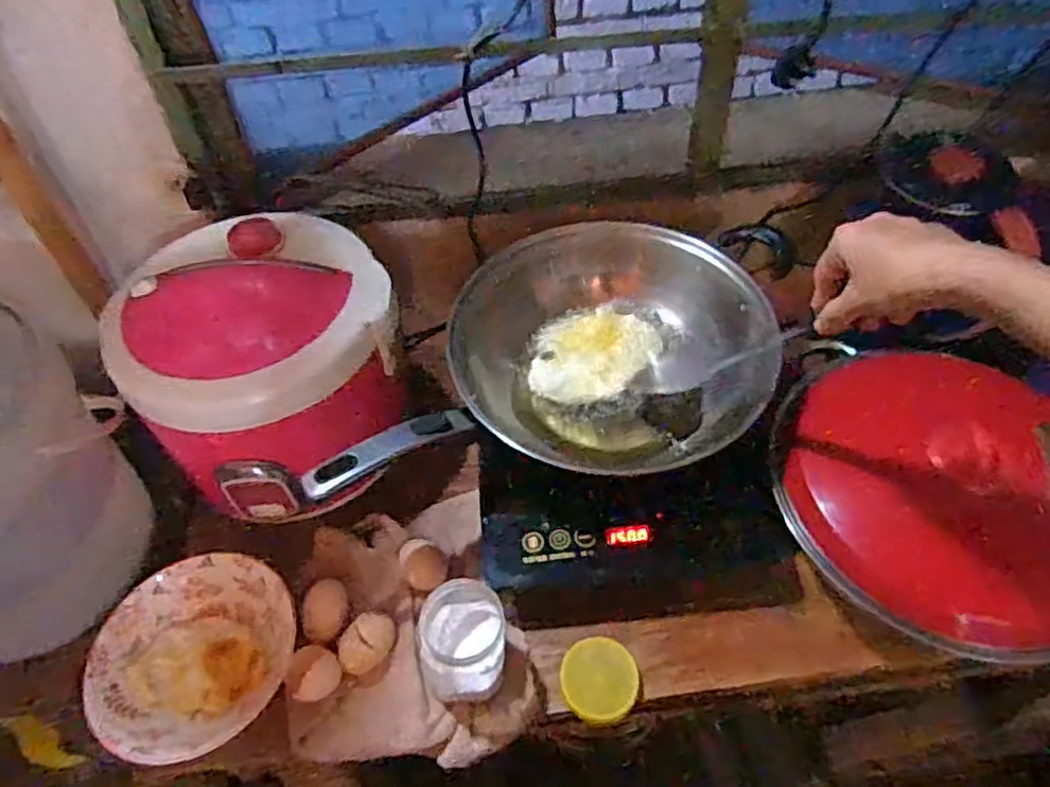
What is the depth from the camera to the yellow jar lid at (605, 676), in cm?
63.0
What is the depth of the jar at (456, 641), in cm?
62.1
